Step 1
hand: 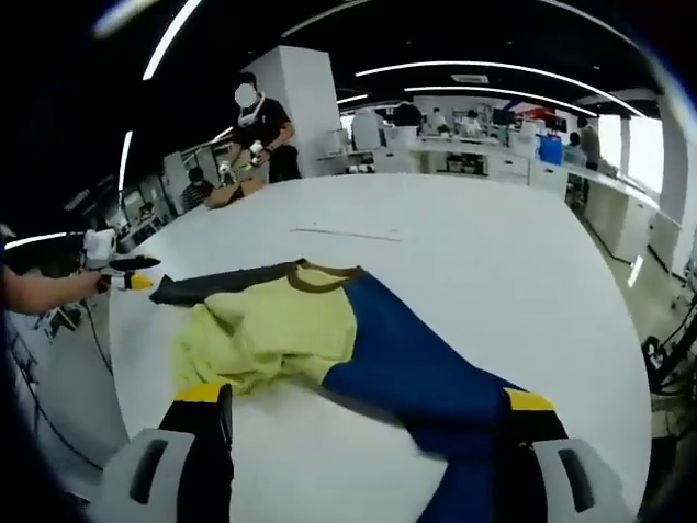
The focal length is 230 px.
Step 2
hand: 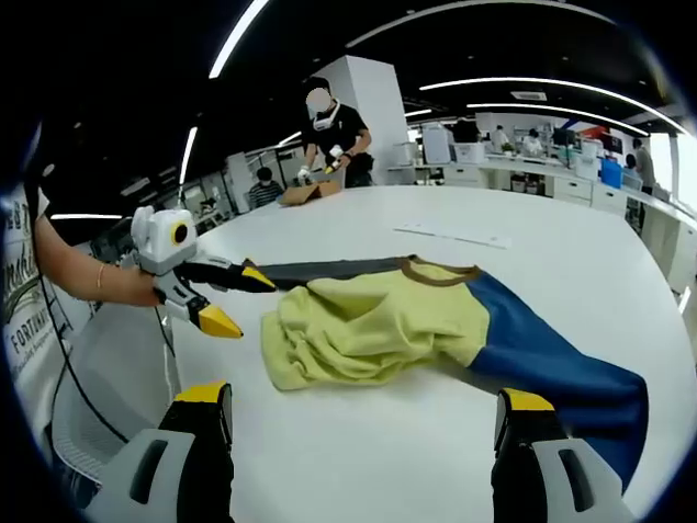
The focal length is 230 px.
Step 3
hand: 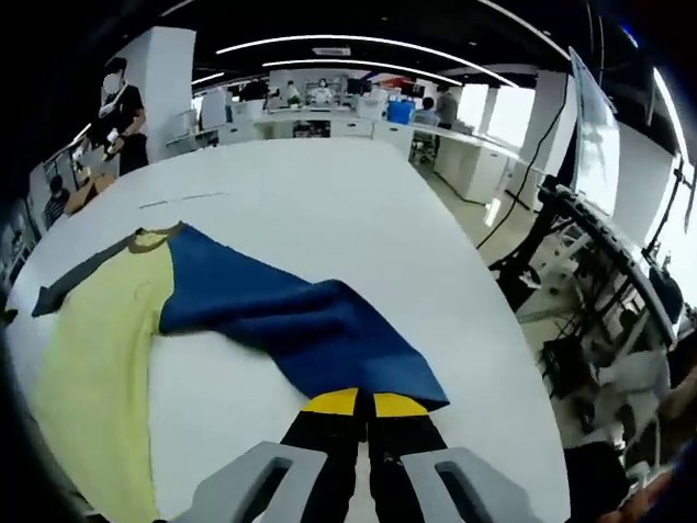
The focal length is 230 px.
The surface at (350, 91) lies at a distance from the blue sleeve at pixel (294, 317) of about 6180mm.
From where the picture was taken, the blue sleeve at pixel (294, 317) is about 192mm away.
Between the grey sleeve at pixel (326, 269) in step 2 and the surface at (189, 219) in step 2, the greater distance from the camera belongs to the grey sleeve at pixel (326, 269) in step 2.
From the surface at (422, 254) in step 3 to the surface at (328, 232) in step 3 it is 130mm.
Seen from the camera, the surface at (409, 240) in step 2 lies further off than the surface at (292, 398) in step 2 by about 300mm.
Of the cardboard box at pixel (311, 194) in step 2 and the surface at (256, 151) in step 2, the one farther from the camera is the surface at (256, 151) in step 2.
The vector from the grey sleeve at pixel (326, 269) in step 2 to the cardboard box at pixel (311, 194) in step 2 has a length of 1007mm.
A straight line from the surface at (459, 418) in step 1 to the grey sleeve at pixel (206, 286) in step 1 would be 491mm long.
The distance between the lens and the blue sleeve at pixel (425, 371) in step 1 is 199mm.
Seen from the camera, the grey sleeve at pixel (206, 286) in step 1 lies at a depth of 427mm.
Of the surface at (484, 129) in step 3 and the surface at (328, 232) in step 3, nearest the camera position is the surface at (328, 232) in step 3.
